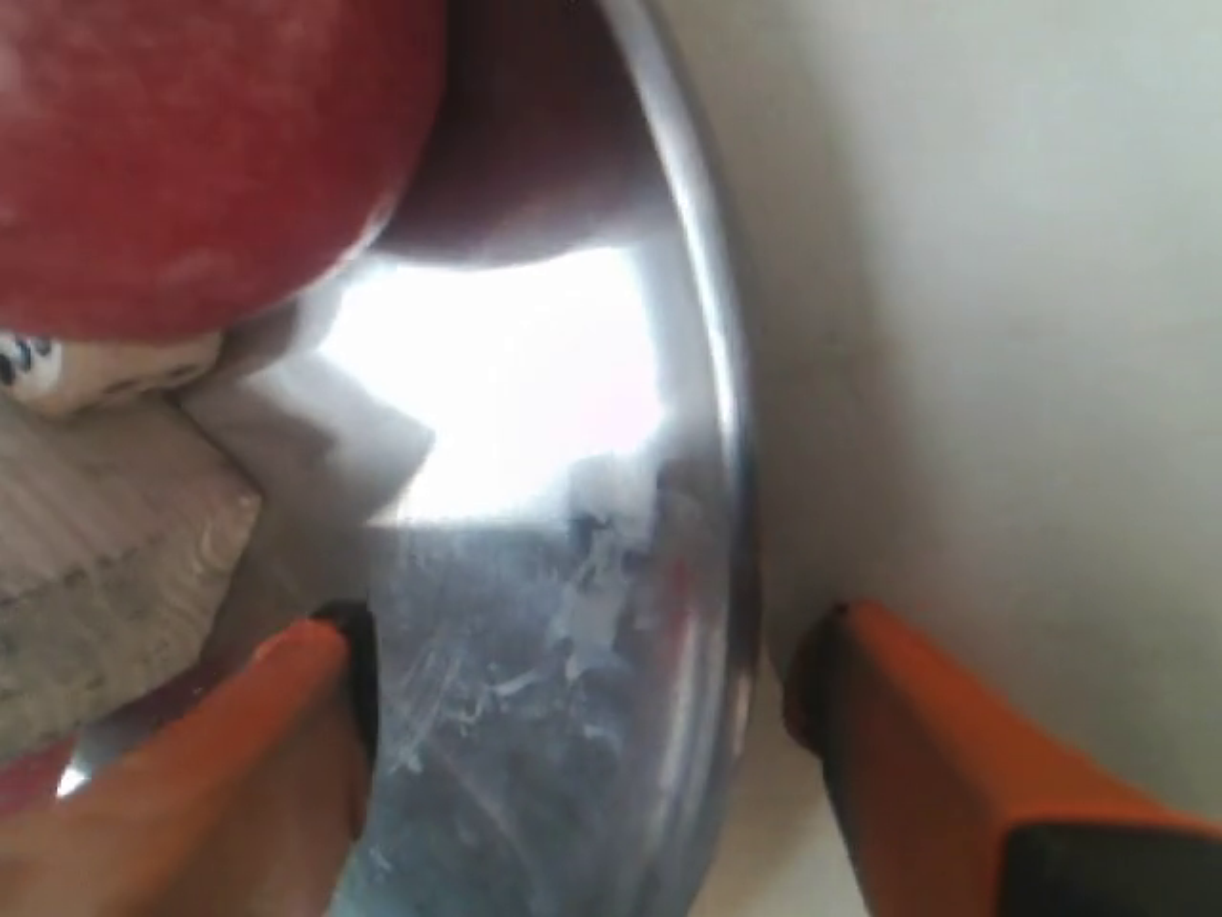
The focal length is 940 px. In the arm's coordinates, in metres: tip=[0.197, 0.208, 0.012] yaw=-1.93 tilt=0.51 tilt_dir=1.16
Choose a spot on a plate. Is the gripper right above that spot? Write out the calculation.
Plate: at (518, 747)
Where the gripper would land: (664, 608)
Error right in the image ≈ -0.025 m
Error up in the image ≈ -0.033 m
Image right, in the arm's axes = (cos(yaw), sin(yaw)) = (cos(-1.93), sin(-1.93)) = (-0.352, -0.936)
Image up, in the arm's axes = (-sin(yaw), cos(yaw)) = (0.936, -0.352)
Move = error right × image right + error up × image up = -0.025 × (-0.352, -0.936) + (-0.033) × (0.936, -0.352) = (-0.022, 0.035) m
Goal = tip + move = (0.197, 0.208) + (-0.022, 0.035) = (0.175, 0.243) m
Length of the move = √((-0.022)² + 0.035²) = 0.041 m
Lined up (within 0.02 m)? 0.041 ≥ 0.02, so no
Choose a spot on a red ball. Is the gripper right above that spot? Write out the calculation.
Red ball: at (193, 134)
Where the gripper would land: (664, 608)
Error right in the image ≈ -0.034 m
Error up in the image ≈ 0.065 m
Image right, in the arm's axes = (cos(yaw), sin(yaw)) = (cos(-1.93), sin(-1.93)) = (-0.352, -0.936)
Image up, in the arm's axes = (-sin(yaw), cos(yaw)) = (0.936, -0.352)
Move = error right × image right + error up × image up = -0.034 × (-0.352, -0.936) + 0.065 × (0.936, -0.352) = (0.073, 0.009) m
Goal = tip + move = (0.197, 0.208) + (0.073, 0.009) = (0.270, 0.217) m
Length of the move = √(0.073² + 0.009²) = 0.074 m
Lined up (within 0.02 m)? 0.074 ≥ 0.02, so no
